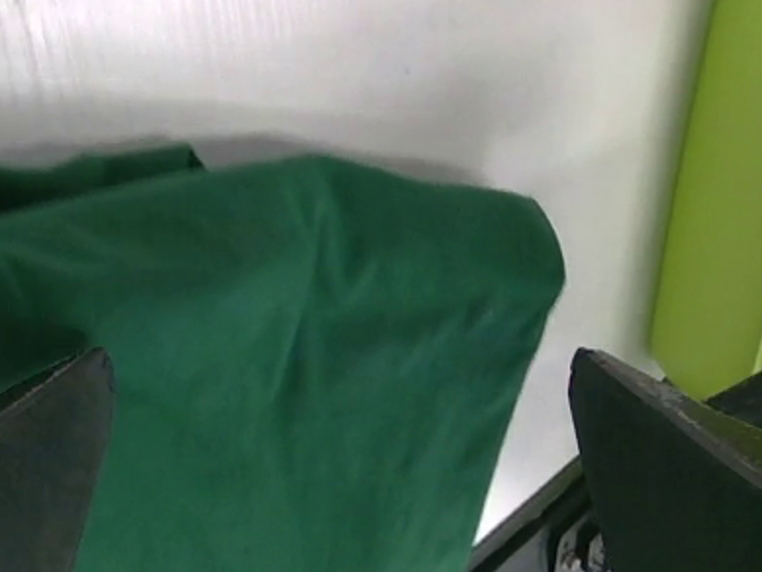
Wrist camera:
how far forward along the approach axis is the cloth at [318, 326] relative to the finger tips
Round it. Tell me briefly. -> The cloth is 7 centimetres ahead.
